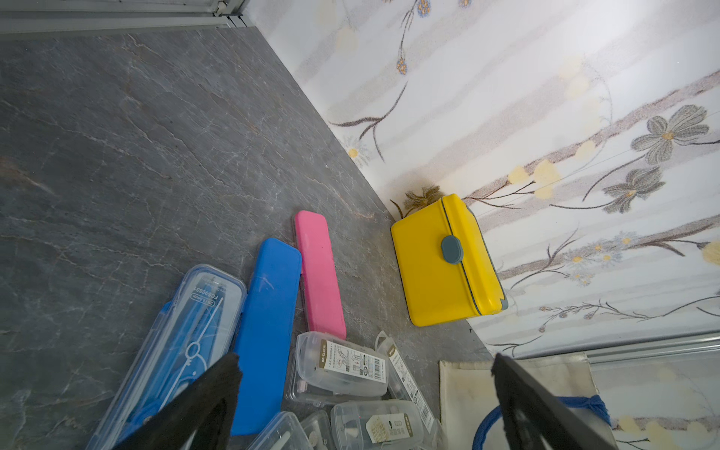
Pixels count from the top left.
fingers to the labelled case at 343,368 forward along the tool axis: 10.1 cm.
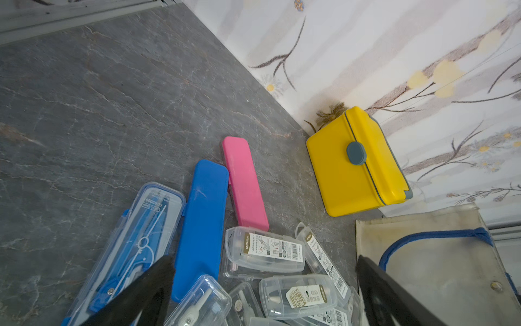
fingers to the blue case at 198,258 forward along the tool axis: 7.4 cm.
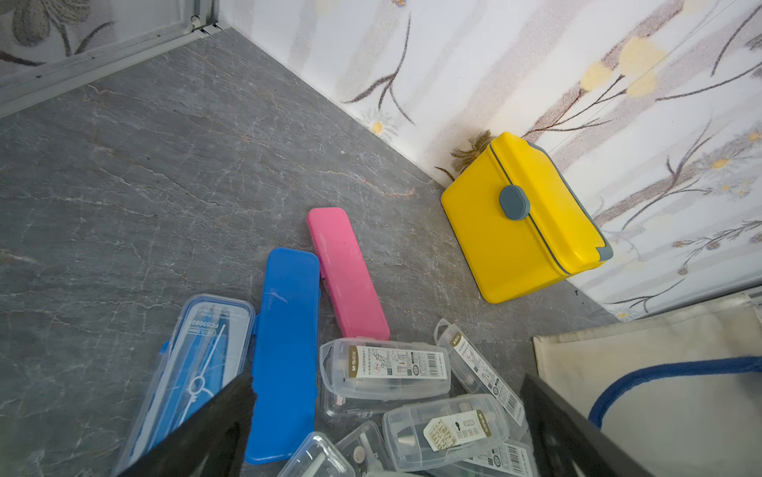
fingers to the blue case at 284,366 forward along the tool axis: 8.2 cm.
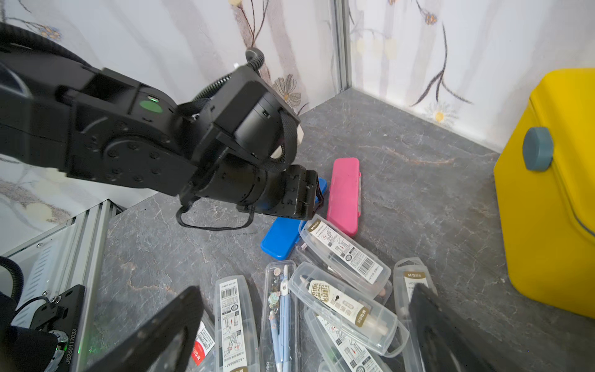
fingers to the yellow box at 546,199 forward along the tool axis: 12.1 cm.
